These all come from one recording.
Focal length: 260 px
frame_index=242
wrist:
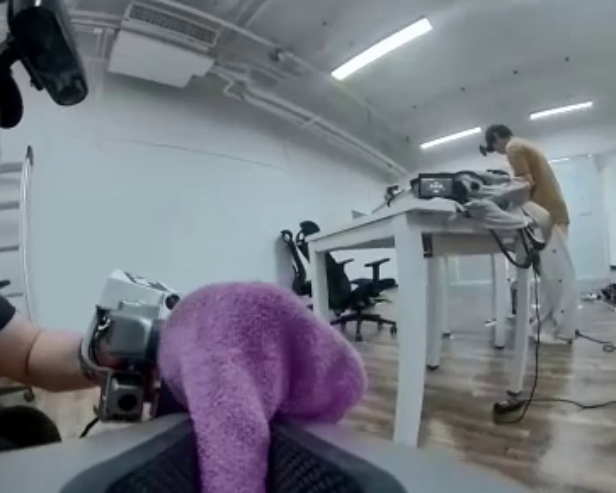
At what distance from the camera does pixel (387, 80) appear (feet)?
Approximately 13.0 feet.
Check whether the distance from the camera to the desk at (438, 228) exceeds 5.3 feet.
No.
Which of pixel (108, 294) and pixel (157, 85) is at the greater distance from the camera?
Farther: pixel (157, 85)
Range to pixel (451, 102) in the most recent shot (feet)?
Somewhere near 14.7 feet.
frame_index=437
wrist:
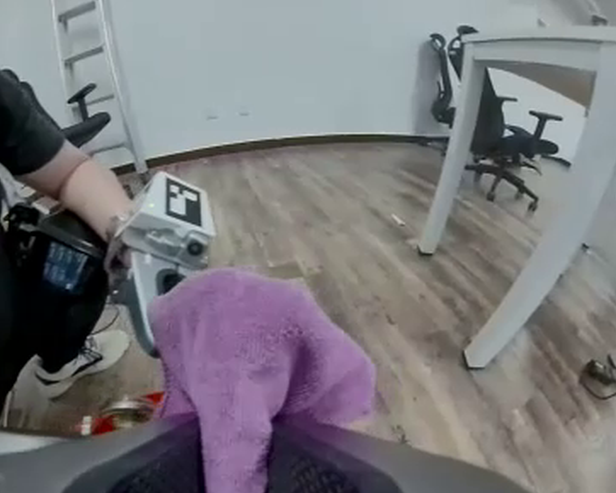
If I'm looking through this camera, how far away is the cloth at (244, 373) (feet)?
It's about 0.3 feet away.
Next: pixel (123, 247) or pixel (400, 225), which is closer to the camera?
It looks like pixel (123, 247) is nearer.
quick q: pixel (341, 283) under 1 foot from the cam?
No.
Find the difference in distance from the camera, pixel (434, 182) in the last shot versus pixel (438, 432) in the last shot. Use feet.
Pixel (434, 182) in the last shot is 4.2 feet farther back.
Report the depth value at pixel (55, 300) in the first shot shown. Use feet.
4.6 feet from the camera.
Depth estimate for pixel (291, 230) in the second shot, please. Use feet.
That's 3.6 feet.
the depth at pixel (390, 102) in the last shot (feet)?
8.1 feet, roughly.
